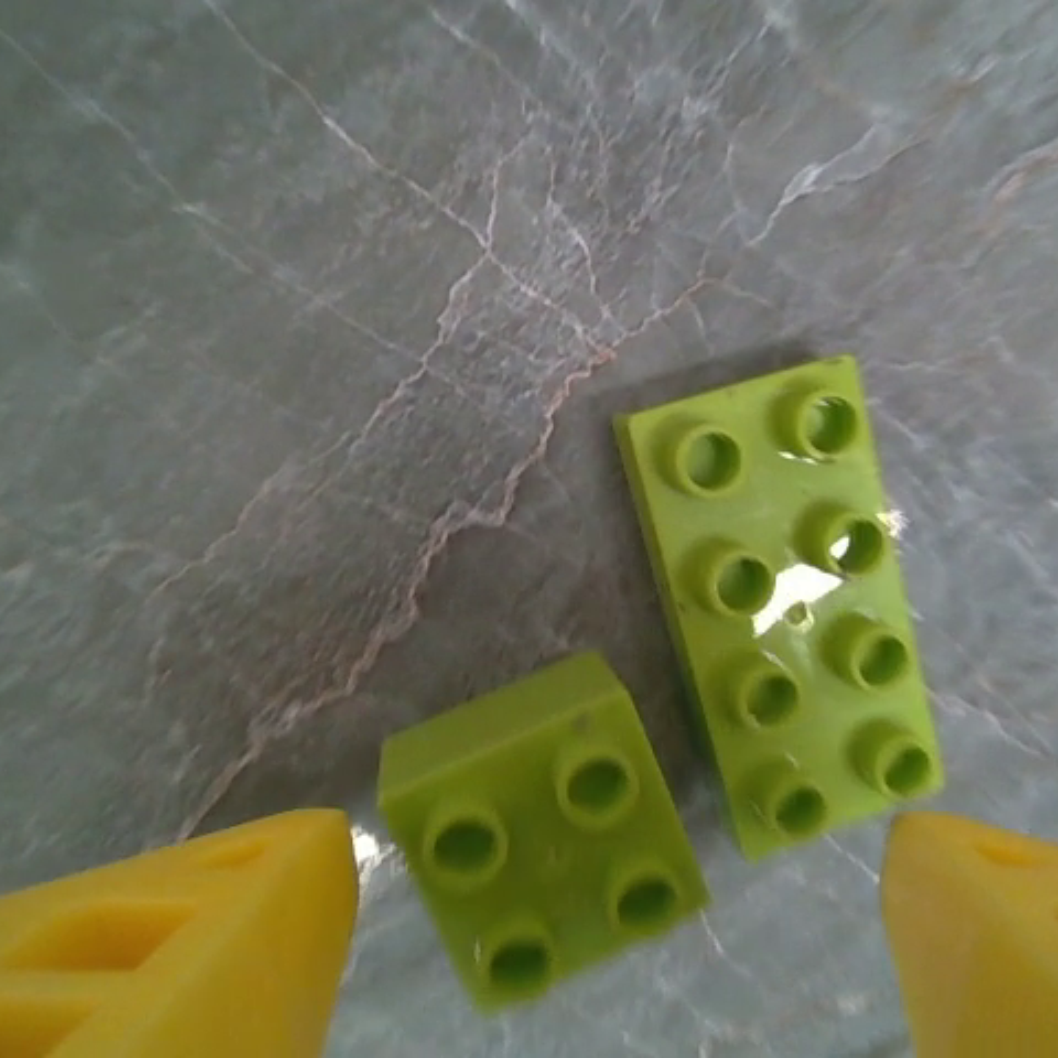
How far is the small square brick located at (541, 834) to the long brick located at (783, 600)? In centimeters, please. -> 4.2 centimetres
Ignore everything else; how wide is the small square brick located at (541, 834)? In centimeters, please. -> 3.1 centimetres
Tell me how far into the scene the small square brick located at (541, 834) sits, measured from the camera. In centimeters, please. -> 9.9 centimetres
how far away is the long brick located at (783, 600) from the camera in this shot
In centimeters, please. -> 11.3 centimetres
